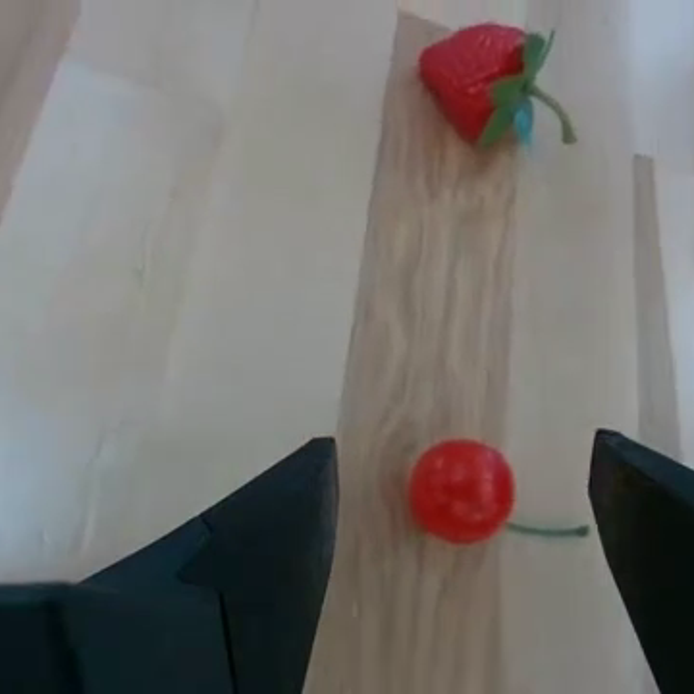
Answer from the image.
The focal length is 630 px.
Query: Which is more close to camera, the red tomato or the red toy strawberry?
Result: the red tomato
Query: will need to grip the red tomato, how wide is it
Result: 2.4 centimeters
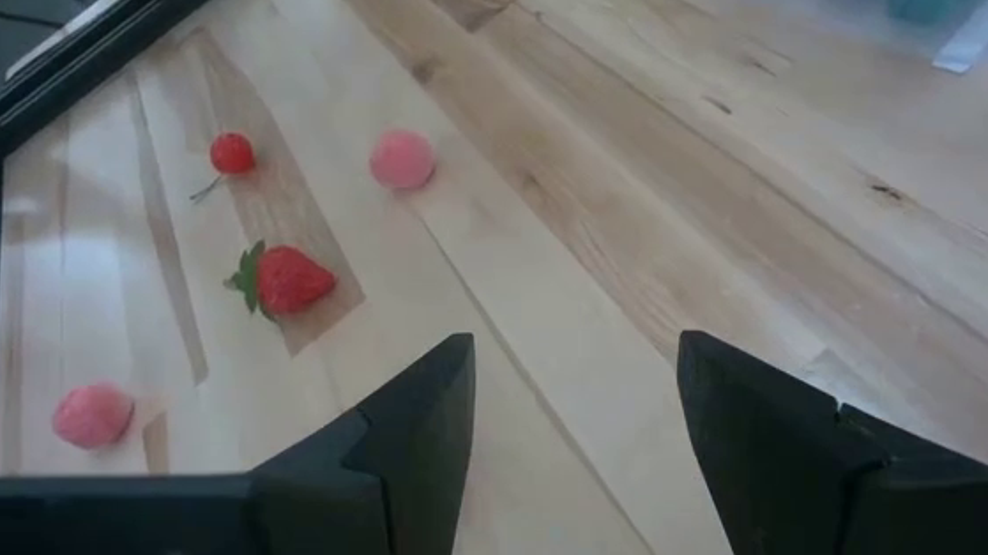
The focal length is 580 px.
Query: will need to grip the strawberry near (283, 280), how wide is it
Result: 3.9 centimeters
